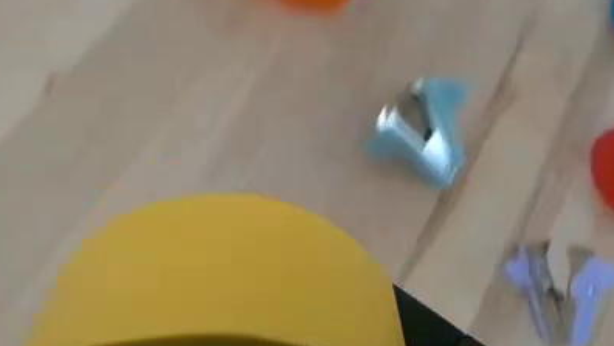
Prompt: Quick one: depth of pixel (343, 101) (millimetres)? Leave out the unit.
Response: 270

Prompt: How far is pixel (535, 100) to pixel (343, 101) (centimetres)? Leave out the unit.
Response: 12.9

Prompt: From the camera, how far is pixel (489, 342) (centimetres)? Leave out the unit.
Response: 25.8

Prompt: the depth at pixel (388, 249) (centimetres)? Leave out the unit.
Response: 25.4

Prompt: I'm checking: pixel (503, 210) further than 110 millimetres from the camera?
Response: Yes.

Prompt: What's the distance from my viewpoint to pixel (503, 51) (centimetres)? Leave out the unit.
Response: 31.7

